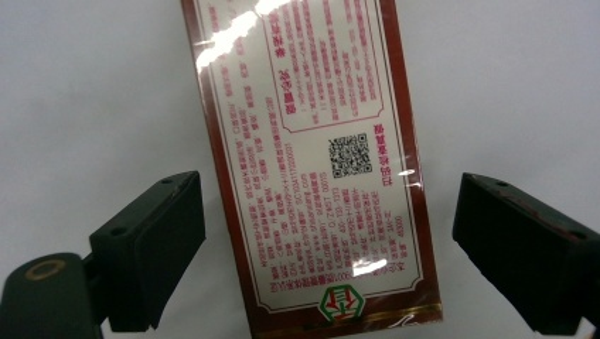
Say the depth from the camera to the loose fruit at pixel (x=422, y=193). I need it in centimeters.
I can't spot any loose fruit.
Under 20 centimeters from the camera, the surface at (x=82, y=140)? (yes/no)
yes
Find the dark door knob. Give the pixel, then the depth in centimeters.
I can't tell, because I don't see any dark door knob.
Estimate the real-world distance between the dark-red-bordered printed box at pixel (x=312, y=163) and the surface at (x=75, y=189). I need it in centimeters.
In the real scene, the dark-red-bordered printed box at pixel (x=312, y=163) and the surface at (x=75, y=189) are separated by 9.9 centimeters, point to point.
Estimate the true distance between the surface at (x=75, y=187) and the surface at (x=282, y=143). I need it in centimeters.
The actual distance between the surface at (x=75, y=187) and the surface at (x=282, y=143) is close to 9.2 centimeters.
